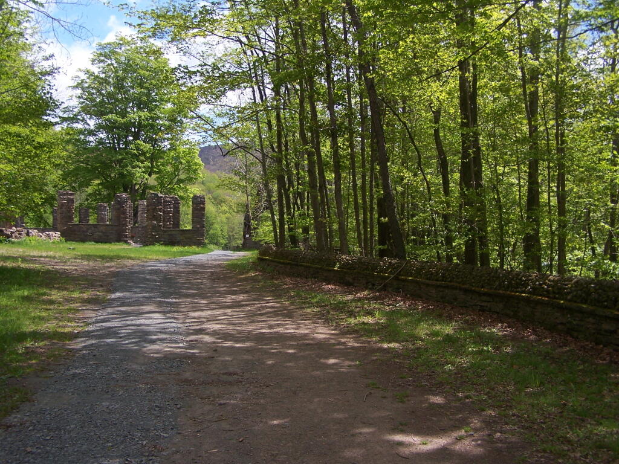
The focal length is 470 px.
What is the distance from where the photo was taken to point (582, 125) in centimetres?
1188

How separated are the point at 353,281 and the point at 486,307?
14.0 ft

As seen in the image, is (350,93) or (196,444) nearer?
(196,444)

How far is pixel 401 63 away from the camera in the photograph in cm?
1165

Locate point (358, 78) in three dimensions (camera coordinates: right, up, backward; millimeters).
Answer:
(1469, 4568, -13992)

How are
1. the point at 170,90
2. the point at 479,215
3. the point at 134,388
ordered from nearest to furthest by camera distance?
the point at 134,388
the point at 479,215
the point at 170,90

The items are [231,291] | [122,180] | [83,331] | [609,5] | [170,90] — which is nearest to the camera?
[609,5]

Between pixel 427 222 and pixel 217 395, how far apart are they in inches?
388

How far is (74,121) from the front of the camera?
35.4 metres

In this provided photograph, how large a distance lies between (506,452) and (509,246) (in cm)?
1023

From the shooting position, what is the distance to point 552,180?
1399cm

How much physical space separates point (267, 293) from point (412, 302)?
4200 mm

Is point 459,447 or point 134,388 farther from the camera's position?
point 134,388

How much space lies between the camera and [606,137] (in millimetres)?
11391

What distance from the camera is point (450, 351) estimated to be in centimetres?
644

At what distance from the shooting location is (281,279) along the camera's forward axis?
14.8 metres

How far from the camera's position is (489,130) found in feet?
40.0

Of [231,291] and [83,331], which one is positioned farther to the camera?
[231,291]

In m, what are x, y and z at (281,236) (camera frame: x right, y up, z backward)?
(-1.13, -0.18, -18.84)

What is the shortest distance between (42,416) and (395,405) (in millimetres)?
3188

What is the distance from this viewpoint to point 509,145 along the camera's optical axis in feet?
38.4

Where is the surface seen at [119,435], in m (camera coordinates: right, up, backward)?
(-1.48, -1.59, -3.66)

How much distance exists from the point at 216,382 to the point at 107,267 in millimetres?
12391
